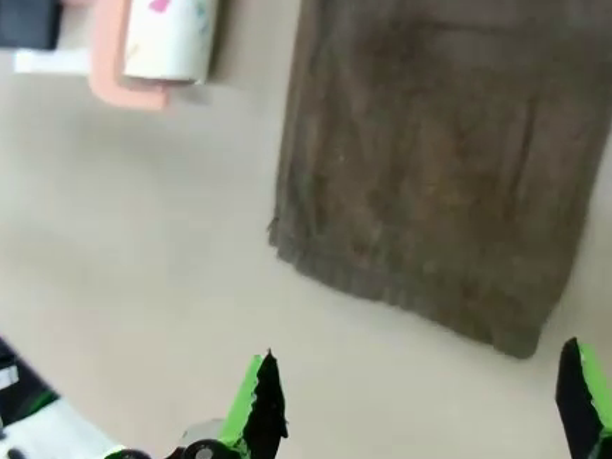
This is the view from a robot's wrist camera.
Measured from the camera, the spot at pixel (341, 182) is 25.0 cm away.
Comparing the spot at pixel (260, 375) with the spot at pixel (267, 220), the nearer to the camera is the spot at pixel (260, 375).
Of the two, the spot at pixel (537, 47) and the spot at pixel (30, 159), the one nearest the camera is the spot at pixel (537, 47).
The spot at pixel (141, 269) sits 36.5 cm from the camera.
